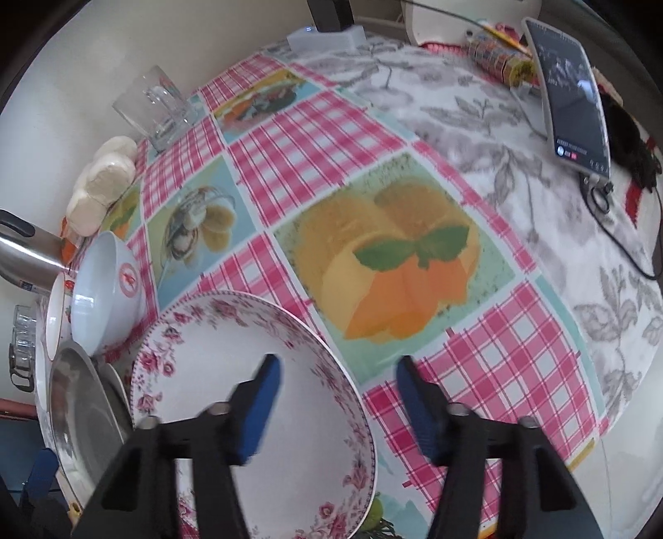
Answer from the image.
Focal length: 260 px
Prompt: Tell me the distance from the camera to point 448,406. Give it in metres.
Response: 0.075m

Prompt: I want to know how far point 483,209 is from the camera. Give it in metres.
Response: 0.140m

Prompt: Estimate the distance between the camera and point 290,473. Give it in metres.
Response: 0.125m

Prompt: Measure how far point 326,407 and point 122,289 are from each other. Give it in metres.
Response: 0.168m

Prompt: Tell me how far into the scene point 326,407 sits, measured from the camera. Give it in metres.
Response: 0.128m

Prompt: Kindly provide the distance between point 310,166 and point 448,406. Give it in metres.
Response: 0.180m

